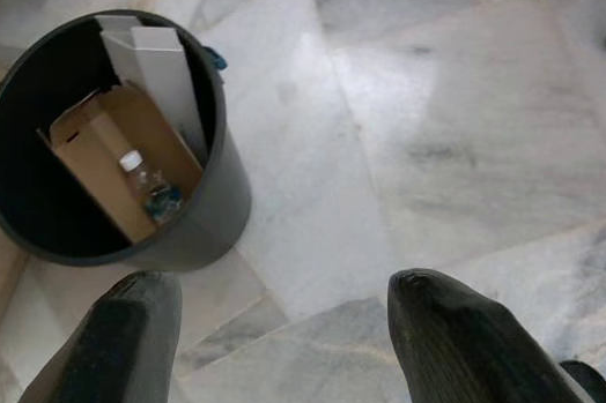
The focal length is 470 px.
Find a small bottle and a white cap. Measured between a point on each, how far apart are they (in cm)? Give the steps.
Small bottle: pixel (161, 200), depth ≈ 70.0 cm
White cap: pixel (130, 159), depth ≈ 67.0 cm
Difference across the image ≈ 6.8 cm
Depth difference = 70.0 - 67.0 = 3.0 cm
Total distance = sqrt(difference across the image^2 + depth difference^2) = sqrt(6.8^2 + 3.0^2) = 7.4 cm
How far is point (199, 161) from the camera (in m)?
0.664
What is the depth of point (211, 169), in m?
0.483
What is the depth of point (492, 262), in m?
0.651
